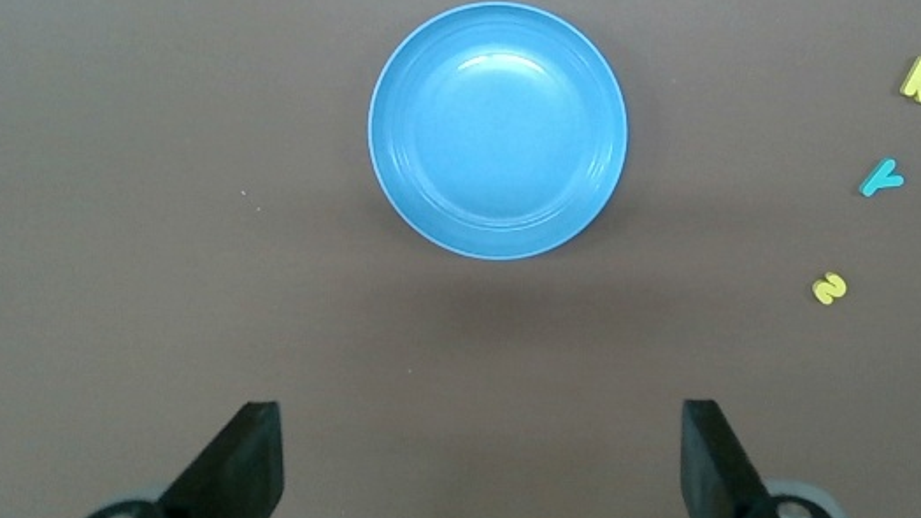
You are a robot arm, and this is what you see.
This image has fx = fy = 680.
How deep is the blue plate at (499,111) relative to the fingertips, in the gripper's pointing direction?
Still 14.9 in.
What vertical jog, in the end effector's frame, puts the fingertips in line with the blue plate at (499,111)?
Go 2.6 in up.
